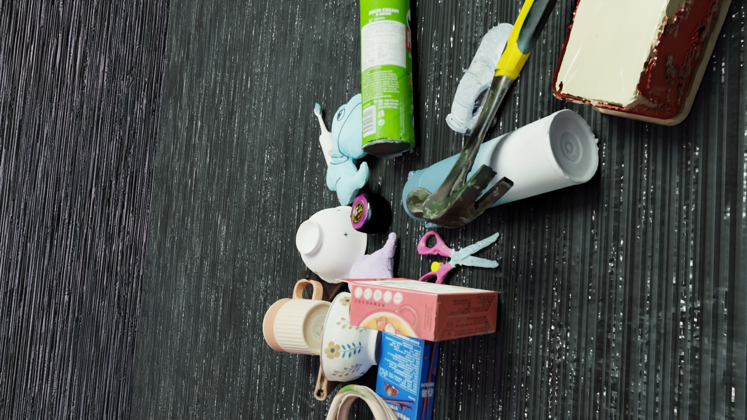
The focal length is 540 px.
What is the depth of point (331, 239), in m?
0.752
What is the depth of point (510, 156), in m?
0.496
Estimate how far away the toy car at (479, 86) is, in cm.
56.4
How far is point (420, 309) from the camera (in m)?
0.517
